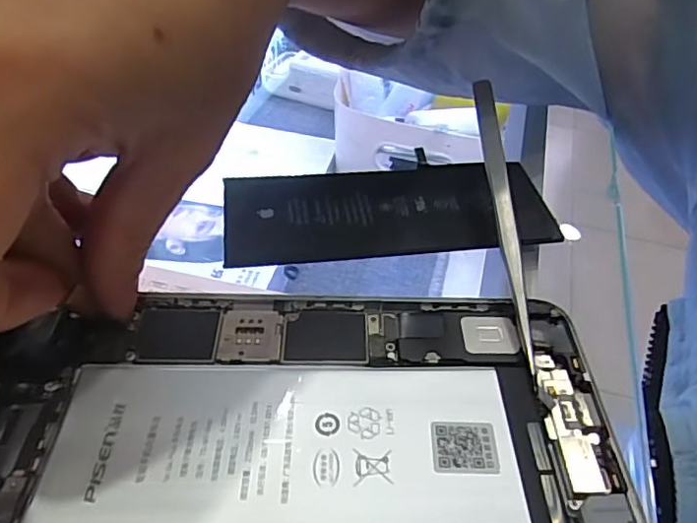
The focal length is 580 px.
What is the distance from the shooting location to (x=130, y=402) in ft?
0.489

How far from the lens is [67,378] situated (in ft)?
0.505

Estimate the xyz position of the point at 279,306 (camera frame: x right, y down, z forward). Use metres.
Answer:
(-0.020, 0.013, 0.173)

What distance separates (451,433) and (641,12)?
201 mm

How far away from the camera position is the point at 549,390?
0.155 metres

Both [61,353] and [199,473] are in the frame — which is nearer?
[199,473]

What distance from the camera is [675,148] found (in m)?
0.255

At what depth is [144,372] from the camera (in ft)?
0.508

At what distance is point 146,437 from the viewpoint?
0.465 feet

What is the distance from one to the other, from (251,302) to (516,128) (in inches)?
6.90

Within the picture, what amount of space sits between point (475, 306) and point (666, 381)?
4.37 inches

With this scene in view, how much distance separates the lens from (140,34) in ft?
0.356

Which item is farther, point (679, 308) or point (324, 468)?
point (679, 308)

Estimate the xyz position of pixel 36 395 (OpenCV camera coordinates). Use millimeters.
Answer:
(-78, 34, 151)

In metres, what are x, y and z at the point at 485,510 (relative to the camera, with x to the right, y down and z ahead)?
(0.032, 0.057, 0.131)

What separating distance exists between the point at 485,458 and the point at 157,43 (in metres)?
0.117

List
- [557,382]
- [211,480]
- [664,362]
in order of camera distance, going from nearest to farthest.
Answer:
[211,480]
[557,382]
[664,362]

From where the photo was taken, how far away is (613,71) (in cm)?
25.4

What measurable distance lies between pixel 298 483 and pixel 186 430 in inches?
1.21

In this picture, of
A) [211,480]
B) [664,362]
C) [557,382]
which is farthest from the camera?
[664,362]

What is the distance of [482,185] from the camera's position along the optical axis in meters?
0.223

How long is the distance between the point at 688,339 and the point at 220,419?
190 mm

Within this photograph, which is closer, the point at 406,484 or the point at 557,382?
the point at 406,484
